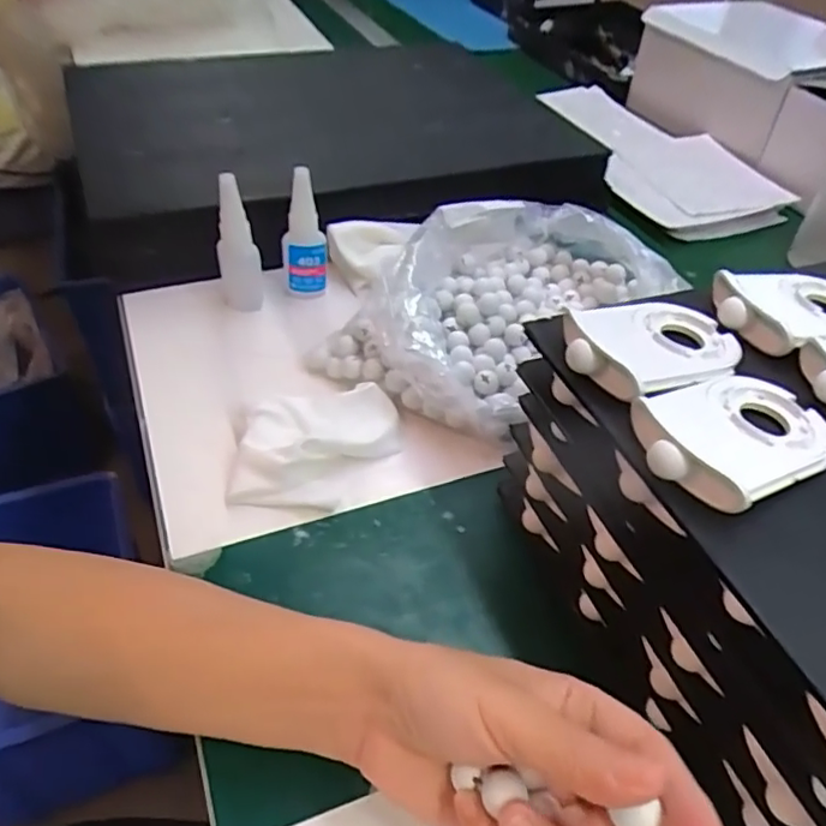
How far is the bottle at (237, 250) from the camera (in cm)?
49.5
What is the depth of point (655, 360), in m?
0.301
